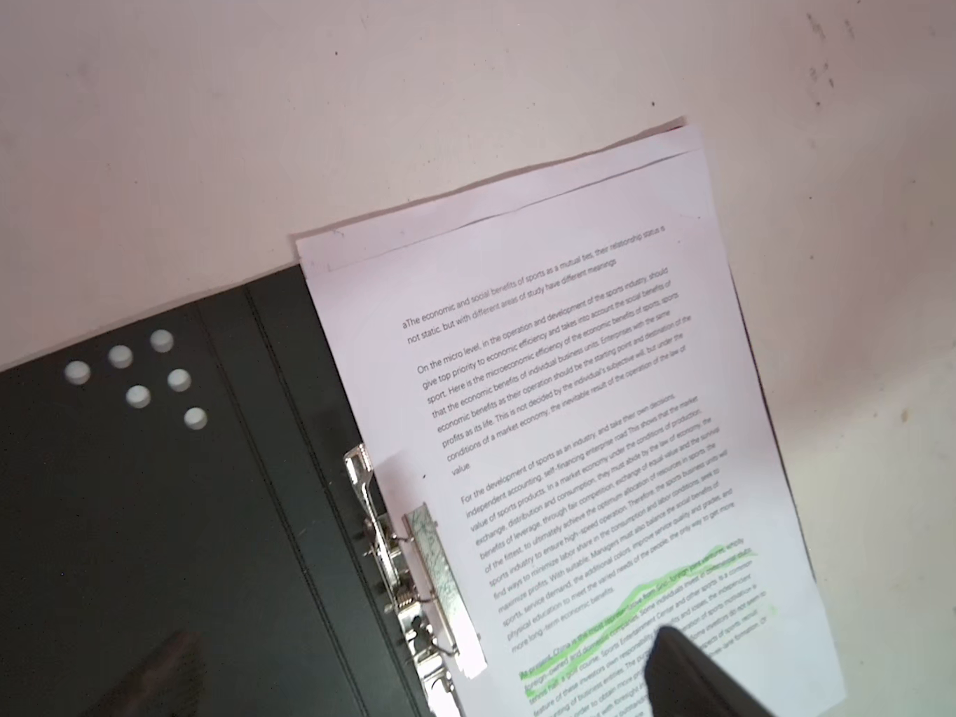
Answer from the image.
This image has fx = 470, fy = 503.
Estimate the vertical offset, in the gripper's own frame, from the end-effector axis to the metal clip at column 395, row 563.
down: 0.065 m
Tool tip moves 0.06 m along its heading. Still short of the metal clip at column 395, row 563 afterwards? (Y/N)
Y
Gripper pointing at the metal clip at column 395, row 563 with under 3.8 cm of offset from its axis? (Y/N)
N
